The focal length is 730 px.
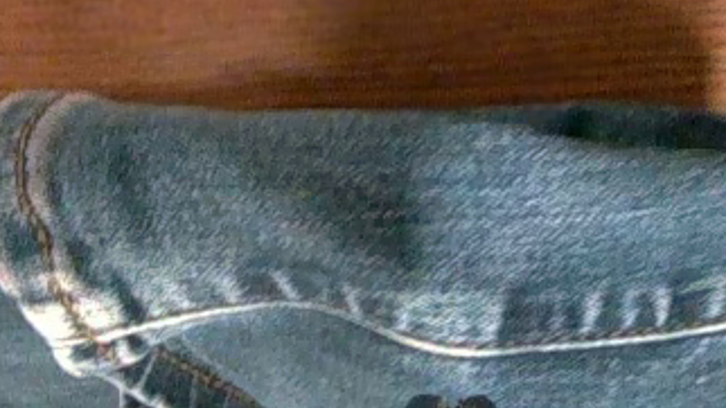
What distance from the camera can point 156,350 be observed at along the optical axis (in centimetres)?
20.0

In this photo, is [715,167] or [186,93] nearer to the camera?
[715,167]

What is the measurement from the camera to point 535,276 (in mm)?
147

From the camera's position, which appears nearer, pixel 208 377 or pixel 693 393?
pixel 693 393

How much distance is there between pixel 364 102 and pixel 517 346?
0.252ft

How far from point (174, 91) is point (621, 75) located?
12.2 cm

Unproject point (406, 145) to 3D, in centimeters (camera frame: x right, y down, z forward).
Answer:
(0.9, -1.2, 14.8)

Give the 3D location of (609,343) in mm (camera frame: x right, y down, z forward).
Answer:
(52, 29, 151)

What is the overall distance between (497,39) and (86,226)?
0.11 m

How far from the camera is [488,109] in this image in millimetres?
178

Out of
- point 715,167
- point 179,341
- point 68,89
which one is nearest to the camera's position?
point 715,167

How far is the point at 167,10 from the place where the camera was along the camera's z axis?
0.670 feet

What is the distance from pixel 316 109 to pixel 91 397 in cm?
11.5

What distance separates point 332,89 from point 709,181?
99 millimetres

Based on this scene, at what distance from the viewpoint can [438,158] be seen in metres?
0.14

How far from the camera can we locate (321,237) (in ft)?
0.53

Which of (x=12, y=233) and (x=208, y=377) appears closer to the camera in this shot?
(x=12, y=233)

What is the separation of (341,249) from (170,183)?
0.04 meters

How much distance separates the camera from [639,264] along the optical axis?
144 millimetres

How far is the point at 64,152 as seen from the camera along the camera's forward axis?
6.92 inches

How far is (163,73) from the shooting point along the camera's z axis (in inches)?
8.32

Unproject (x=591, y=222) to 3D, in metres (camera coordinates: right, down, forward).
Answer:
(0.045, 0.004, 0.141)

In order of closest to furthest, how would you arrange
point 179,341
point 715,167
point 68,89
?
point 715,167
point 179,341
point 68,89
